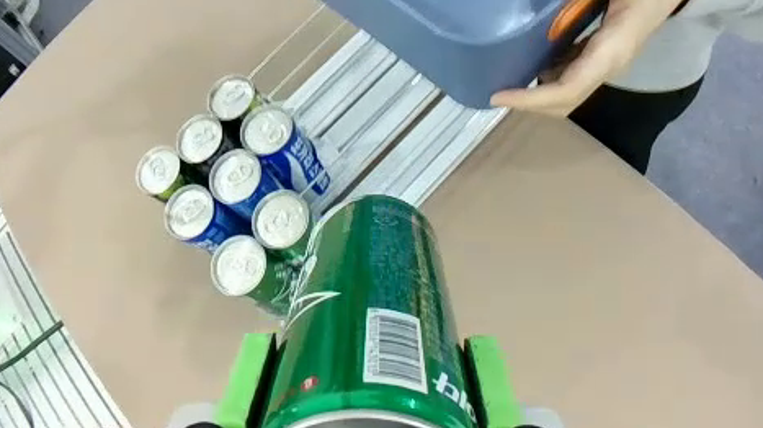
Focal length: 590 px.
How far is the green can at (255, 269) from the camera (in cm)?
50.6
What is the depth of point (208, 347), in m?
0.628
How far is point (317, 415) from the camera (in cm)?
9.6
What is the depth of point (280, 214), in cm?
50.2
